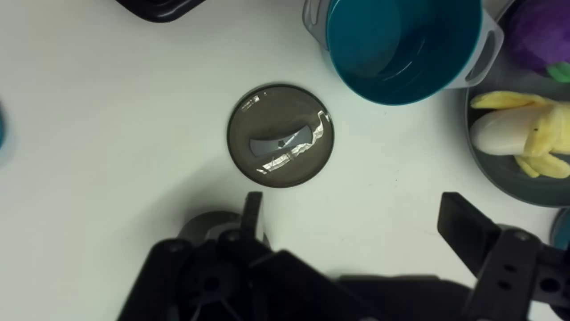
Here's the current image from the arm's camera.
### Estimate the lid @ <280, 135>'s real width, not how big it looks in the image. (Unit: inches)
4.5 inches

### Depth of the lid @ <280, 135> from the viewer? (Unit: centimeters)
34.4 centimeters

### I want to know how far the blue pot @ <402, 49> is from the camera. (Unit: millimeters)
315 millimeters

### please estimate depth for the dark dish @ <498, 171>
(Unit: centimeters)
35.1 centimeters

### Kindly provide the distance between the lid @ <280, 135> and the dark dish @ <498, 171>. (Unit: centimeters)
23.8 centimeters

